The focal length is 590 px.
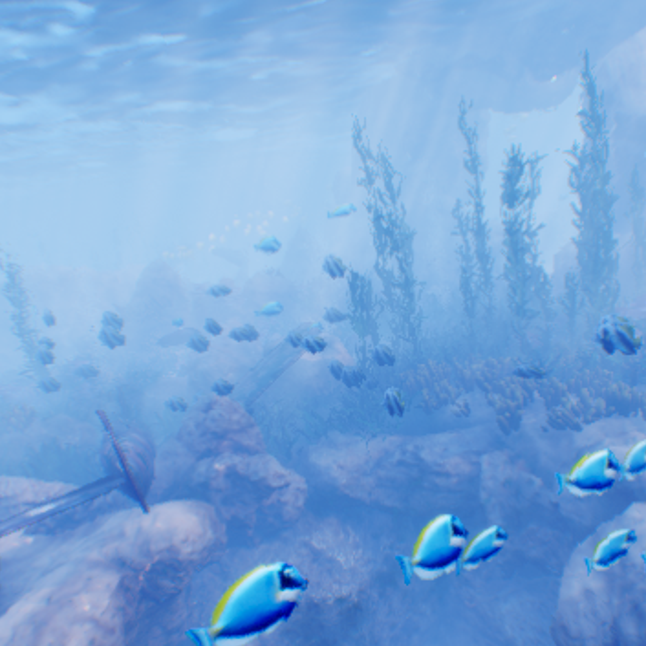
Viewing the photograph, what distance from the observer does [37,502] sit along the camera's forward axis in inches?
523

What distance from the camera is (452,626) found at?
558 inches

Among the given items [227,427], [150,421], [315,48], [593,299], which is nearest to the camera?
[227,427]

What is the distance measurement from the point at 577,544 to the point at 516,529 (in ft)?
7.72

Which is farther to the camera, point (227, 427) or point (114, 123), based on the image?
point (114, 123)

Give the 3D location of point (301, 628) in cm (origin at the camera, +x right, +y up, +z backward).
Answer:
(-47, -708, -1306)

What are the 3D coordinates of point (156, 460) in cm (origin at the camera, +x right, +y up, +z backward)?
(-397, -338, -1433)

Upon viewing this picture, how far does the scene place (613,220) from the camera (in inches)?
987

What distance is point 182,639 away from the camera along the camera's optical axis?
1194 centimetres

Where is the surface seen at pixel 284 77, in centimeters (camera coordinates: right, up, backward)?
(-180, 1239, -3135)

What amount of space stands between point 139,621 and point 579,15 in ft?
89.9

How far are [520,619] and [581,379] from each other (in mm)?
6050

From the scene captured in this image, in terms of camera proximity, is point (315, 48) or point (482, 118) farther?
point (482, 118)

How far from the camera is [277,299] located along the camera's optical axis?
101 feet

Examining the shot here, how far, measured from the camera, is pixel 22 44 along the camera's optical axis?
20.7 meters

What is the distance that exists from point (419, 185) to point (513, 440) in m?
26.4

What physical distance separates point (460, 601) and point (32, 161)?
44214mm

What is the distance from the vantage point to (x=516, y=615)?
12024 millimetres

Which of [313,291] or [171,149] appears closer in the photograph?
[313,291]

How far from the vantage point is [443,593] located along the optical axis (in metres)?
14.4

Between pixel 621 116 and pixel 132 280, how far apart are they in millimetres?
30695

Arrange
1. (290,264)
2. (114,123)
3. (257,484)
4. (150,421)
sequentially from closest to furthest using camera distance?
1. (257,484)
2. (150,421)
3. (114,123)
4. (290,264)

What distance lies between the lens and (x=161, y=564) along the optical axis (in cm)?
1098
